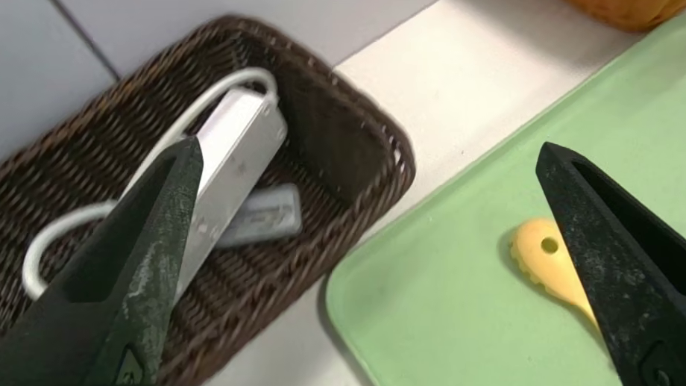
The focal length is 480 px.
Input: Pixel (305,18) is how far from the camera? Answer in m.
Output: 0.378 m
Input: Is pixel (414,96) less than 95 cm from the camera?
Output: yes
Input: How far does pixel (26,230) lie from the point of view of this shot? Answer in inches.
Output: 12.8 in
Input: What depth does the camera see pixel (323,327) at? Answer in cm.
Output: 31.8 cm
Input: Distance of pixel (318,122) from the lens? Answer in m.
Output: 0.314 m
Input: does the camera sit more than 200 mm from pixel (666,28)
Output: yes
